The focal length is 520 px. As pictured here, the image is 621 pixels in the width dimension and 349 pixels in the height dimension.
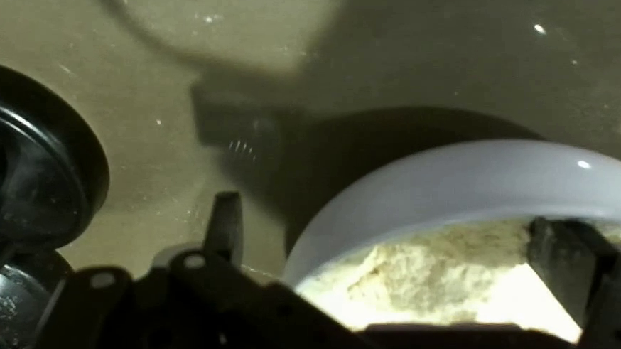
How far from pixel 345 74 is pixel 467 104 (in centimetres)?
4.8

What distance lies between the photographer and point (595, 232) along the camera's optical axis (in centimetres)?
13.7

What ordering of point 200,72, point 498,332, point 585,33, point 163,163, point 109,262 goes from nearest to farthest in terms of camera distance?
point 498,332, point 585,33, point 200,72, point 163,163, point 109,262

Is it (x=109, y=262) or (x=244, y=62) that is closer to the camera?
(x=244, y=62)

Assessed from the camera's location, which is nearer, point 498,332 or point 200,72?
point 498,332

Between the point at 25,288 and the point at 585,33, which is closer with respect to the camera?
the point at 585,33

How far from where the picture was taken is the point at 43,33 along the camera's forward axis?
0.627 feet

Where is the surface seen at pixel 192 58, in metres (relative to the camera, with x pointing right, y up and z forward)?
(-0.045, 0.044, 0.194)

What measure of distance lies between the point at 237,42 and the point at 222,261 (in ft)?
0.326

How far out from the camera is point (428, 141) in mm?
211

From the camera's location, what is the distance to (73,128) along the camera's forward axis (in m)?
0.211

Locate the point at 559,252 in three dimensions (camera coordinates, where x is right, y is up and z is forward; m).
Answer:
(0.067, -0.021, 0.144)

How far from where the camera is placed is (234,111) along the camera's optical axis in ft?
0.684

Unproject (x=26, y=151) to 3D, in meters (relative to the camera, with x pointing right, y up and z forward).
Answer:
(-0.111, 0.009, 0.200)

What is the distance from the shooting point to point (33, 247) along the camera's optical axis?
0.775 ft

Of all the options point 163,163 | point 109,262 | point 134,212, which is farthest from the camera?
point 109,262

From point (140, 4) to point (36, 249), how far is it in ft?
0.432

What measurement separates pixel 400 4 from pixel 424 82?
0.104 feet

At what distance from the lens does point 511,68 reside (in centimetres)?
18.8

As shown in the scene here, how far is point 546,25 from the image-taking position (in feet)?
0.580

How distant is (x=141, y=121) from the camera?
0.705ft

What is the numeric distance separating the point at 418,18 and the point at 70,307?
0.139 meters

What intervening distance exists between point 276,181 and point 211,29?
75 millimetres
